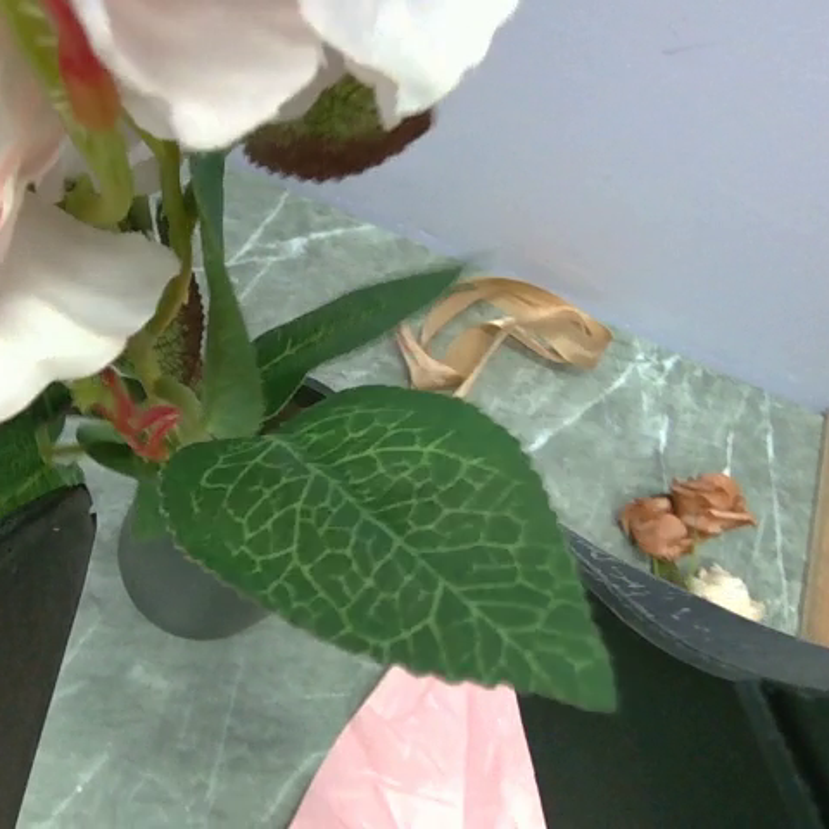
[request] On which side of the rust rose at [658, 534], left or right as the camera sees it, should a brace go so it doesn't tip when the gripper pushes it sideways?
[reply] Right.
[request] Sorting the image centre and the rust rose at [658, 534] by x descending, which comes first, the object or the centre?
[reply] The object.
